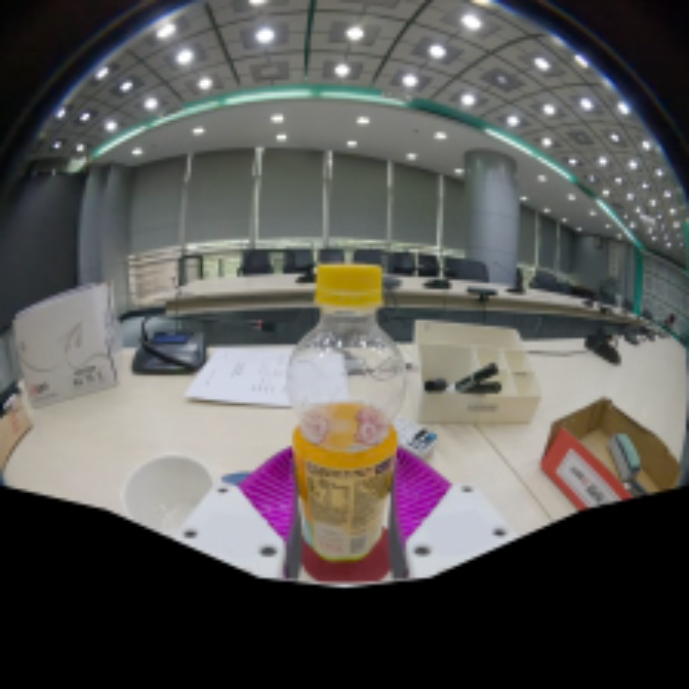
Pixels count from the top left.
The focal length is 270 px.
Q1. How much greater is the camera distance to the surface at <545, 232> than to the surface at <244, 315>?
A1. 4.75 metres

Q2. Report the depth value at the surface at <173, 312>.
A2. 1.50 metres

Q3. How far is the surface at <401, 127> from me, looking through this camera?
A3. 3.02 metres

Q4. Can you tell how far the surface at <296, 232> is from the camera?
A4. 4.77 metres

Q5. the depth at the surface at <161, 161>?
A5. 3.22 metres

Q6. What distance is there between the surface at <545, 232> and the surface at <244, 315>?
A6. 9.41 metres

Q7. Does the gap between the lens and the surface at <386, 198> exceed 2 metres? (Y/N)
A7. Y

